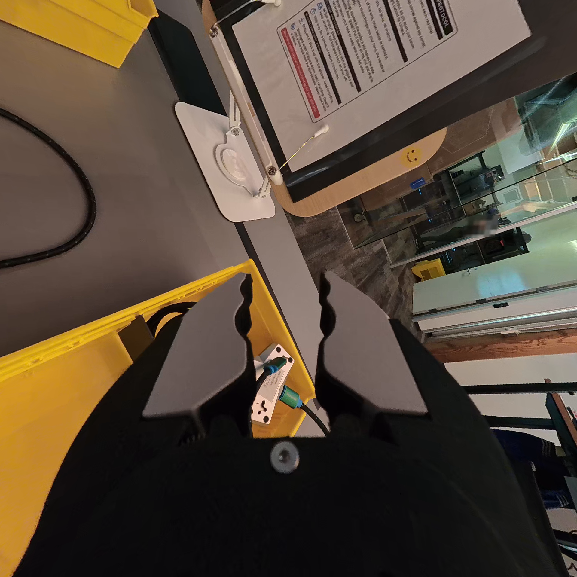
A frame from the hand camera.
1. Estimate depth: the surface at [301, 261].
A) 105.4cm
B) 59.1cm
B
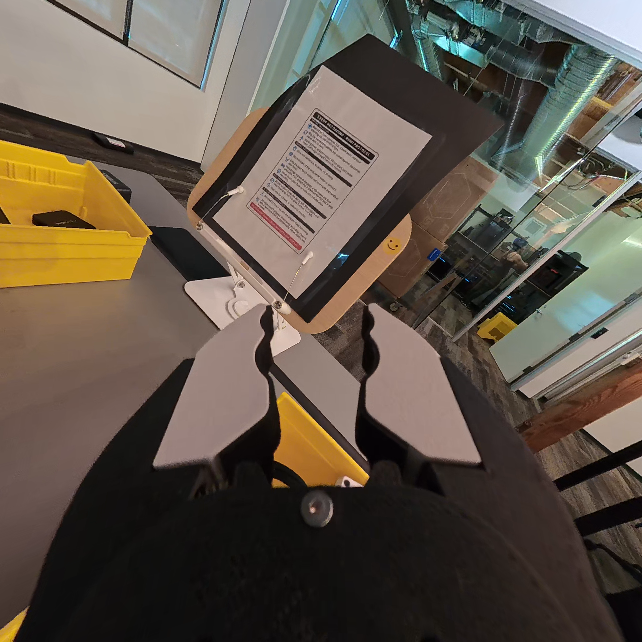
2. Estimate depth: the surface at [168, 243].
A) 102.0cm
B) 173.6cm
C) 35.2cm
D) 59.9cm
D
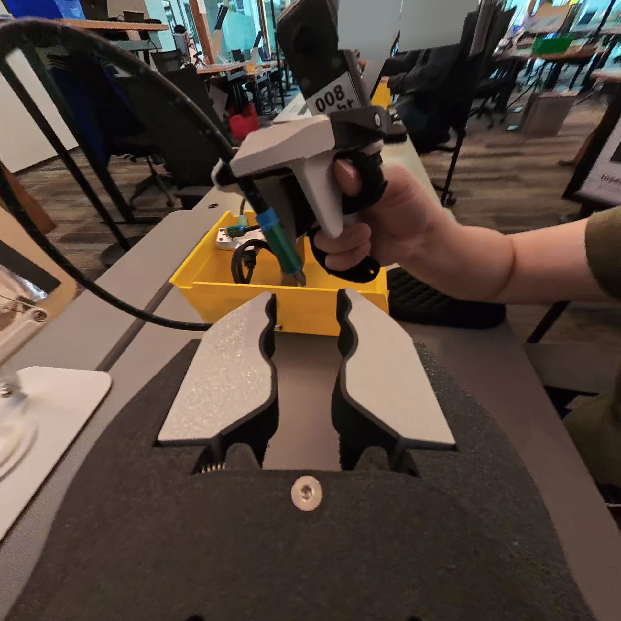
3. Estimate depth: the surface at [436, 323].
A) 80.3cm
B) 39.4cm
B
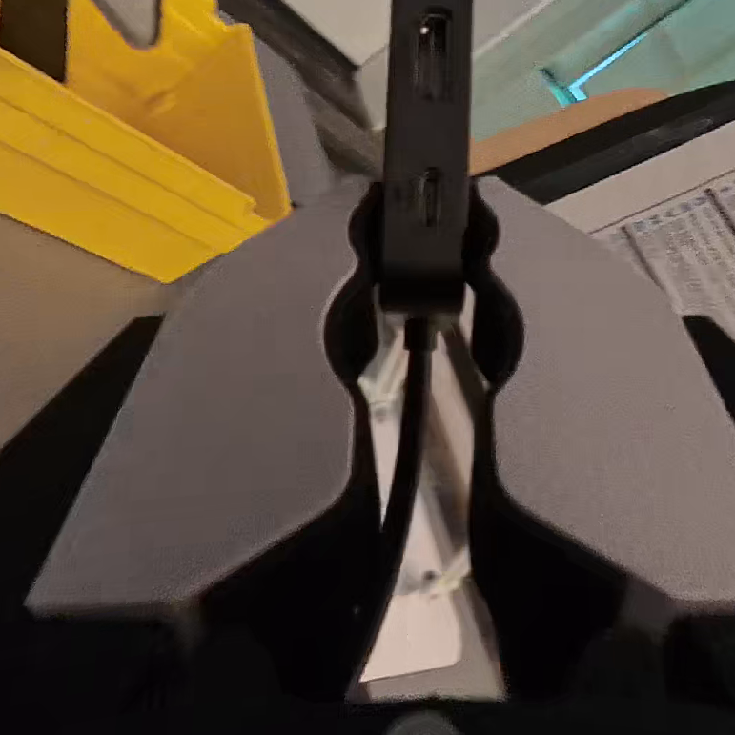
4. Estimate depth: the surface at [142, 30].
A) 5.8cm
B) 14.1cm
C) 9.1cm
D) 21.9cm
B
